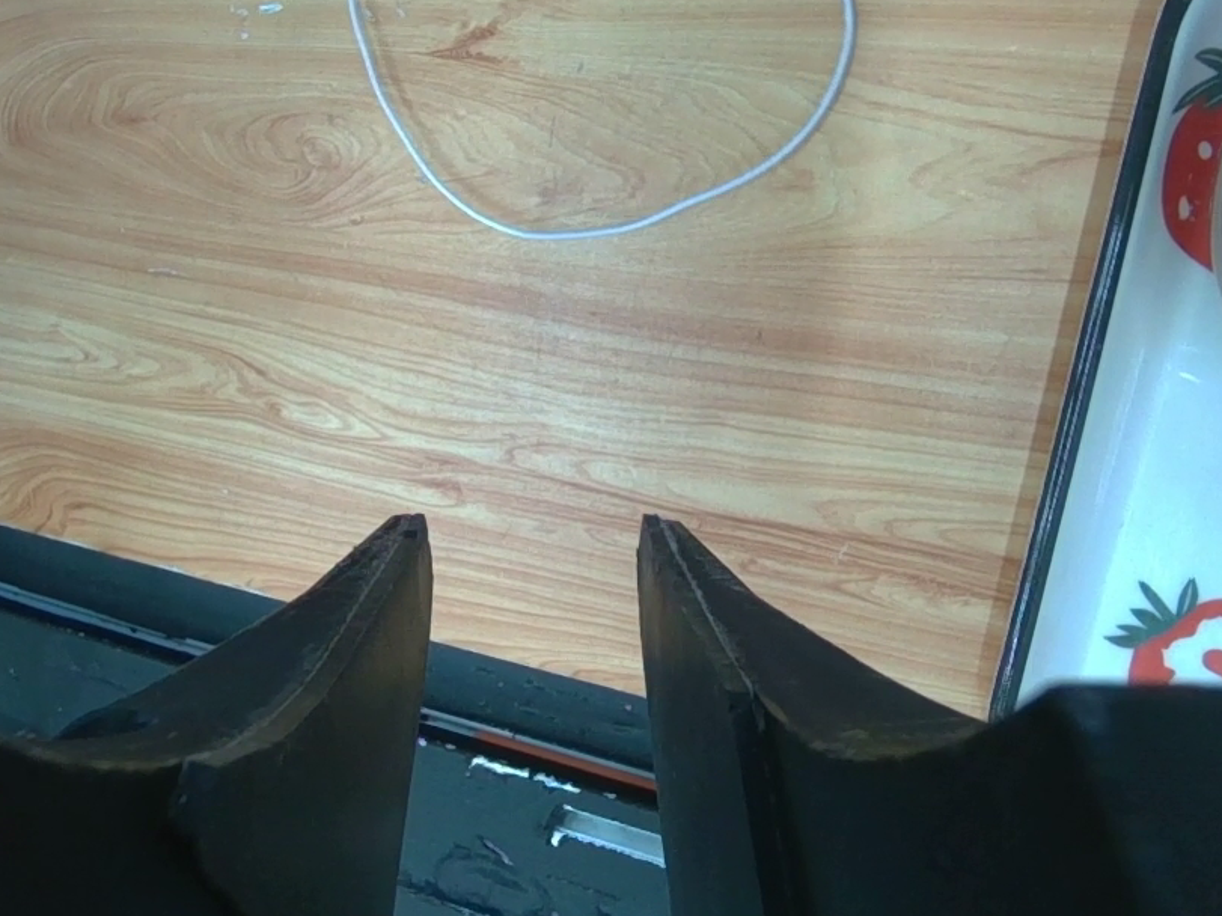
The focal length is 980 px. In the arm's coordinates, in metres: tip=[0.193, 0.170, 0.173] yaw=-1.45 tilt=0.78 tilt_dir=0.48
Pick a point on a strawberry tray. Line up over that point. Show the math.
Strawberry tray: at (1142, 522)
Going straight down, the gripper lands at: (710, 402)
Offset right in the picture ~ 0.117 m
Offset up in the picture ~ -0.028 m
Picture right, in the arm's axes = (cos(yaw), sin(yaw)) = (cos(-1.45), sin(-1.45)) = (0.121, -0.993)
Picture up, in the arm's axes = (-sin(yaw), cos(yaw)) = (0.993, 0.121)
Move = offset right * picture right + offset up * picture up = 0.117 * (0.121, -0.993) + (-0.028) * (0.993, 0.121) = (-0.014, -0.120) m
Target = tip + move = (0.193, 0.170) + (-0.014, -0.120) = (0.179, 0.050) m
Length of the move = sqrt((-0.014)**2 + (-0.120)**2) = 0.121 m
Lined up already (within 0.02 m)? 0.121 >= 0.02, so no
